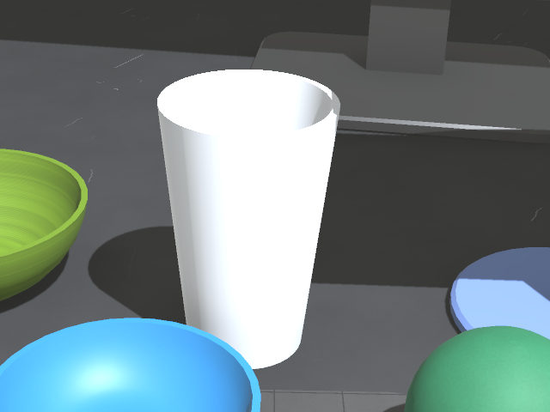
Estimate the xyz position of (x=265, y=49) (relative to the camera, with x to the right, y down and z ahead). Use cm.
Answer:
(-0.7, -11.8, 75.3)

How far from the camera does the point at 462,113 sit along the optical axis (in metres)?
0.652

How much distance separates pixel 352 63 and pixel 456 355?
1.404 feet

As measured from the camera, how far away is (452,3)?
2.991 feet

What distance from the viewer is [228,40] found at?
0.799 meters

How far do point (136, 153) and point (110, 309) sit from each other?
0.556 ft

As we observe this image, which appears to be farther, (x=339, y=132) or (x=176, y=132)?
(x=339, y=132)

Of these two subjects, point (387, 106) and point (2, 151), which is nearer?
point (2, 151)

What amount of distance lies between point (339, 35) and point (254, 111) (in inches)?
14.87

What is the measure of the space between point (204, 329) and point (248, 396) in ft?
0.187

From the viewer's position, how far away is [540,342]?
33.1cm

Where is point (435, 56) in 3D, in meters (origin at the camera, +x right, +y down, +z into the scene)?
(0.114, -0.106, 0.709)

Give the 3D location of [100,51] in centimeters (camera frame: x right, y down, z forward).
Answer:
(-13.5, -11.9, 76.8)

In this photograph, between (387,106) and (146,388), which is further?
(387,106)

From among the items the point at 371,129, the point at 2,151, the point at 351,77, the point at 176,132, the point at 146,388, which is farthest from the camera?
the point at 351,77

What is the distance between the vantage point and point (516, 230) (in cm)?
53.5

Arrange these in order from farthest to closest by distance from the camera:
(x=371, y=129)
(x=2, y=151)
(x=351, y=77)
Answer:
(x=351, y=77) > (x=371, y=129) > (x=2, y=151)

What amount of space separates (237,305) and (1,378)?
0.095m

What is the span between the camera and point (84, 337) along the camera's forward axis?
1.301ft

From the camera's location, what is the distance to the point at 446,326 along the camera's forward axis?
454 millimetres

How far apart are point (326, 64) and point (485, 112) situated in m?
0.130

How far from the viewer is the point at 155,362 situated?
40.0 cm

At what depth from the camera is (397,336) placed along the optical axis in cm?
44.6
